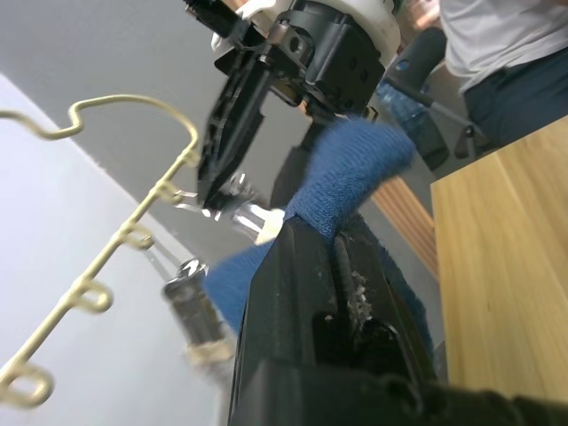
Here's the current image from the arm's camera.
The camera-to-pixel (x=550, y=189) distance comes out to 360 mm.
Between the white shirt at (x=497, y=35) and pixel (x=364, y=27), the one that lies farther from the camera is the white shirt at (x=497, y=35).
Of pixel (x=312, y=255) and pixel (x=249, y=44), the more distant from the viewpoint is pixel (x=249, y=44).
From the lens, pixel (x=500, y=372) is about 285 mm away.
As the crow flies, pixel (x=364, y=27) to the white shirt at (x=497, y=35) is 968 mm.
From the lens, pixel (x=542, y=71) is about 871 mm away.
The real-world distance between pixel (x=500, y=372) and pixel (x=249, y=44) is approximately 313 mm.
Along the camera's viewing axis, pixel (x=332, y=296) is 65 mm out.
